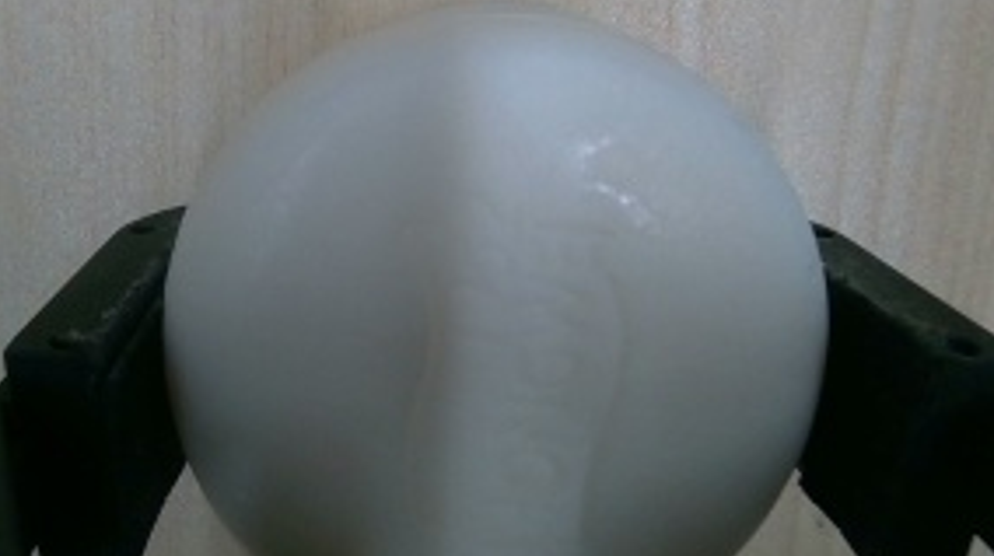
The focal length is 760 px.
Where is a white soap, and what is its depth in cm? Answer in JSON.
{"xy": [498, 284], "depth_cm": 6.4}
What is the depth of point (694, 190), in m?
0.066
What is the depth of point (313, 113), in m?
0.067
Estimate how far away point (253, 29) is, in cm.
9.8
